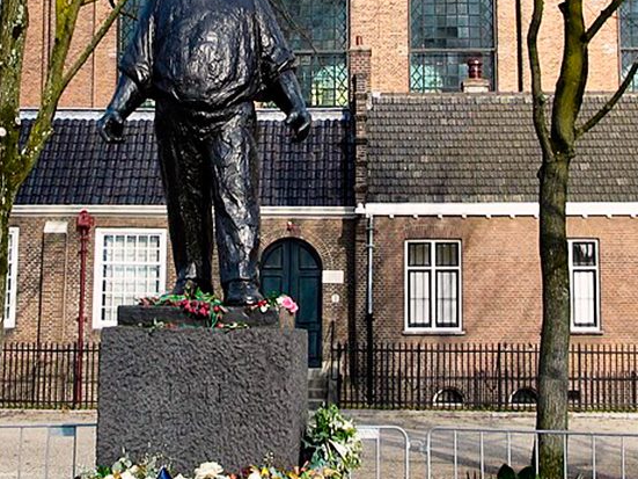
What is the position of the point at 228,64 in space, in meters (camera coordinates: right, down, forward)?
(-0.55, -1.06, 6.55)

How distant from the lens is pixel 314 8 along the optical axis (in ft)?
105

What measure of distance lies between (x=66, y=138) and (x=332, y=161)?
6.38 meters

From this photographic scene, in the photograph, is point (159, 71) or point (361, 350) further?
point (361, 350)

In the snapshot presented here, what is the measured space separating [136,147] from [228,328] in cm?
1976

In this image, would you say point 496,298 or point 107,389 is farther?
point 496,298

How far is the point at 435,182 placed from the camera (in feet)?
77.7

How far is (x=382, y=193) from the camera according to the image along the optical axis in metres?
23.5

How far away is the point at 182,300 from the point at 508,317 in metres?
17.9

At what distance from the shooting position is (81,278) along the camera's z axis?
23.6 meters

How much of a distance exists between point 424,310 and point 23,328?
8.70 m

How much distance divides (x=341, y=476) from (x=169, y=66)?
263 centimetres

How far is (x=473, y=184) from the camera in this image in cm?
2366

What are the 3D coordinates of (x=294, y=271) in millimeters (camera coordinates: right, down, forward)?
(-541, 717, 24153)

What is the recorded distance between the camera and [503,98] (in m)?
25.5

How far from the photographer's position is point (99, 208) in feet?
78.2

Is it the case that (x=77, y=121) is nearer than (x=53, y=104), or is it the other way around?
(x=53, y=104)

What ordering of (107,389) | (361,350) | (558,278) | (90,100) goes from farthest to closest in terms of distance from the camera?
(90,100)
(361,350)
(558,278)
(107,389)

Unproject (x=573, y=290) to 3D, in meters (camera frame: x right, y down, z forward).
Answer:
(5.46, 1.09, 23.41)

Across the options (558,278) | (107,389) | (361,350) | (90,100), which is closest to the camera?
(107,389)

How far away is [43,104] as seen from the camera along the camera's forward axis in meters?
14.5

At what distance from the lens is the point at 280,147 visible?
25.1 metres

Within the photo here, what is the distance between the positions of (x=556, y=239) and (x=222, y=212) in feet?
21.9
